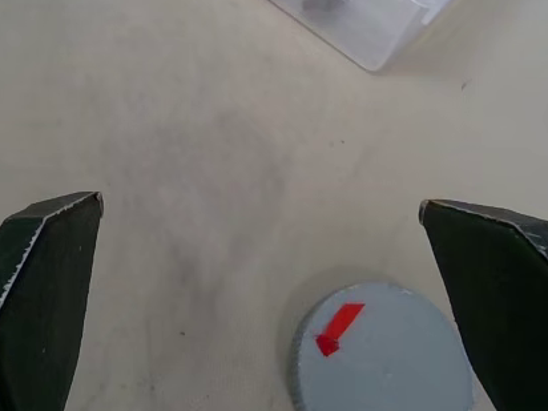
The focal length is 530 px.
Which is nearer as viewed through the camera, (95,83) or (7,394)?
(7,394)

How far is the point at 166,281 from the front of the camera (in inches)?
6.25

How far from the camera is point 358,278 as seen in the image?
0.568ft

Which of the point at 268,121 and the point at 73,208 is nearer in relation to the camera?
the point at 73,208

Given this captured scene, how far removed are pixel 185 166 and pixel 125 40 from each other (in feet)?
0.19

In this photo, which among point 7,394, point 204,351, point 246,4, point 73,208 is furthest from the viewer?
point 246,4

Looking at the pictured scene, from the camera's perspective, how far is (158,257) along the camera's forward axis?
0.16 meters

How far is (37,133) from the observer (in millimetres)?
167

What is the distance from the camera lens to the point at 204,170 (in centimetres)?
17.6

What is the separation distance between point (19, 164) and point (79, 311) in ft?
0.31

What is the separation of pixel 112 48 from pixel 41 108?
1.41 inches

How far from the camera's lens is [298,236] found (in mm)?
175

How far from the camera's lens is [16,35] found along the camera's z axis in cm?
17.9

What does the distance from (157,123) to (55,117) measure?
35 mm

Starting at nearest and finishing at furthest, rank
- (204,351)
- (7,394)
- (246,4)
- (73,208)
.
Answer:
(7,394) → (73,208) → (204,351) → (246,4)

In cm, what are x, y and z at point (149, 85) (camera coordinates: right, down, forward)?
(-4.5, -4.4, 18.5)

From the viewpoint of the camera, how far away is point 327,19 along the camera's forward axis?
0.20 meters

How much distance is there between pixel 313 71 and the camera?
8.05 inches

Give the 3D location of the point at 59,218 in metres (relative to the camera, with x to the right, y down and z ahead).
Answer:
(-0.033, 0.002, 0.078)

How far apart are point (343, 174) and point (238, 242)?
0.151 feet

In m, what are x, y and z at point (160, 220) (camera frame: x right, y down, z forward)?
(-0.036, 0.004, 0.166)

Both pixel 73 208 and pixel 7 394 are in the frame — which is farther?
pixel 73 208
